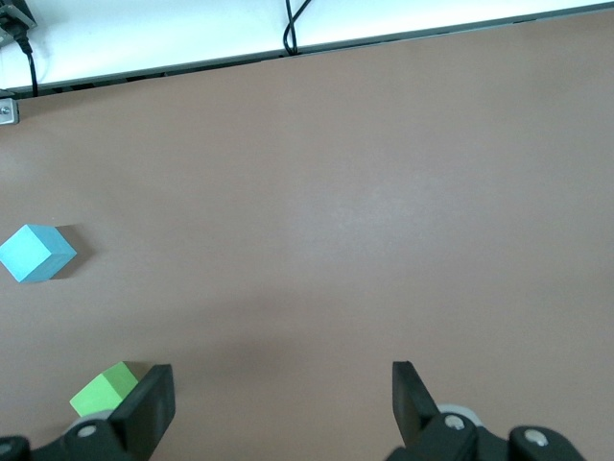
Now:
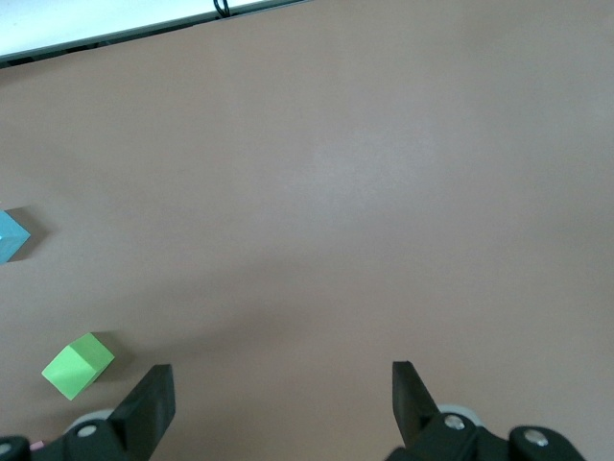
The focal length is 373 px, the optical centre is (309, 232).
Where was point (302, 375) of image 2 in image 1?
[342, 429]
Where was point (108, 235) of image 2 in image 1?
[154, 261]
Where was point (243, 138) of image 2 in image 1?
[300, 173]
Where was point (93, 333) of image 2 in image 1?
[126, 362]
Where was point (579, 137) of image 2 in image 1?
out of view
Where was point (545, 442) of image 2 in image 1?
on the gripper
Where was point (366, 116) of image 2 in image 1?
[428, 160]
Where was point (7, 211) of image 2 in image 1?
[57, 228]
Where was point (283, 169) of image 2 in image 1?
[339, 207]
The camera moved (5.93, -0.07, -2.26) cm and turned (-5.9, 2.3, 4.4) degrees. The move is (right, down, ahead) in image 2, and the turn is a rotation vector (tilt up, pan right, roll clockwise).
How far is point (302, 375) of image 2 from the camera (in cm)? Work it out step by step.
In image 1: (342, 429)
Lens distortion: small
Without the rotation = (342, 429) rotated by (5.9, -2.3, -4.4) degrees = (339, 379)
Shift in x = 339 - 302 = 37 px
Pixels from centre = 339 - 309 = 30 px
Depth = (focal length * move right - pixels from centre * move ahead) / shift = (373 * 5.93 - 30 * (-2.26)) / 37 = (2211.89 - (-67.8)) / 37 = 2279.69 / 37 = 61.6 cm
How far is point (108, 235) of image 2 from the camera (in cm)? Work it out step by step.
In image 1: (154, 261)
Lens distortion: small
Without the rotation = (154, 261) rotated by (5.9, -2.3, -4.4) degrees = (138, 235)
Shift in x = 138 - 108 = 30 px
Pixels from centre = 138 - 309 = -171 px
Depth = (focal length * move right - pixels from centre * move ahead) / shift = (373 * 5.93 - (-171) * (-2.26)) / 30 = (2211.89 - 386.46) / 30 = 1825.43 / 30 = 60.8 cm
